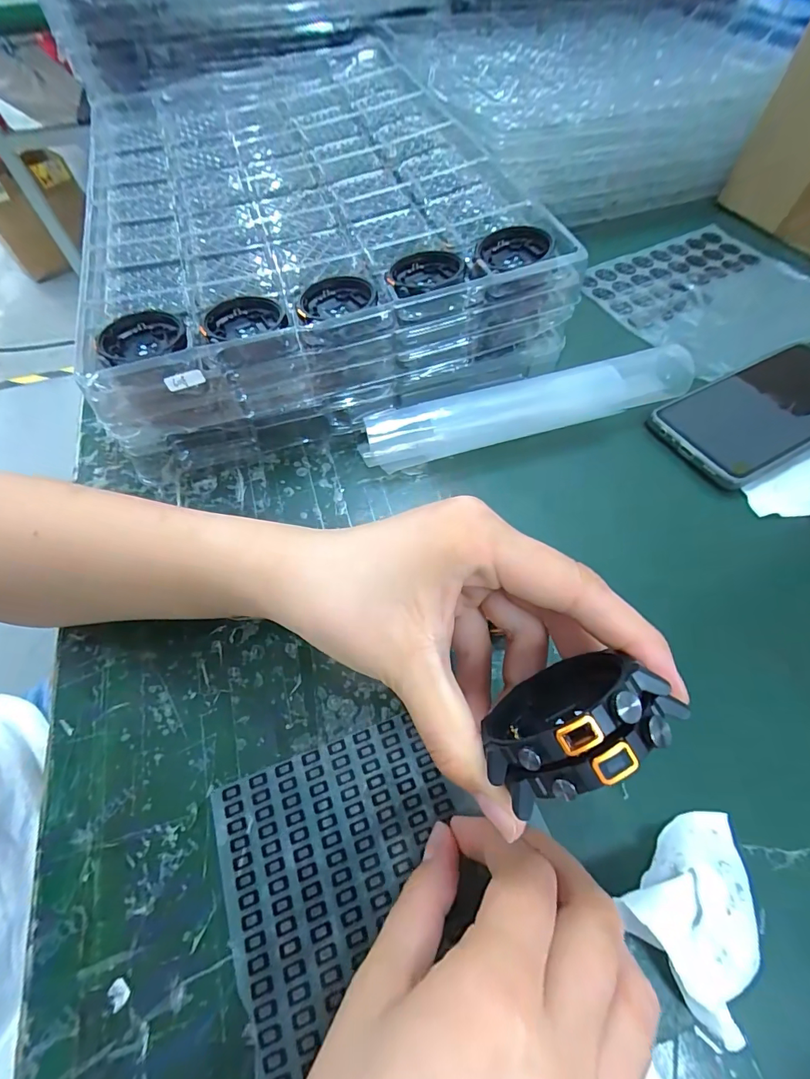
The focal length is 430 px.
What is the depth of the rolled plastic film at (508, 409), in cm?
28.9
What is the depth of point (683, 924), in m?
0.154
